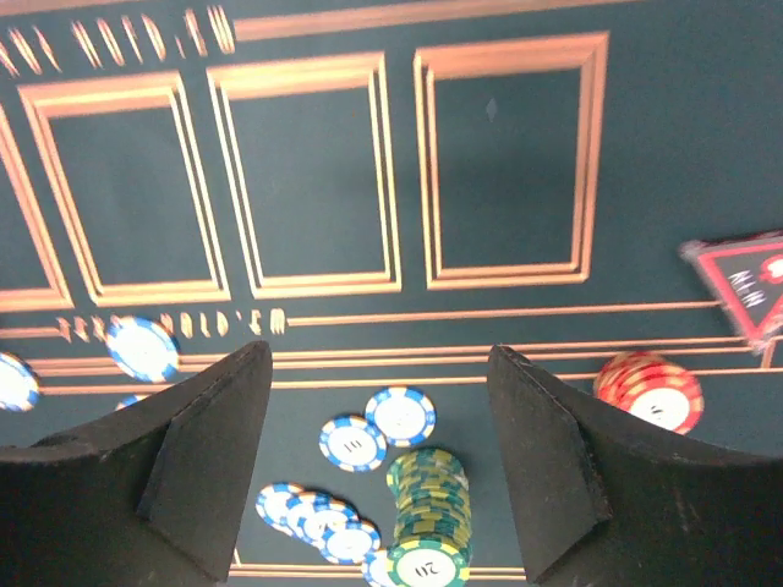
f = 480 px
The red triangular marker at (746, 287) lies roughly 7 in from the fingertips.
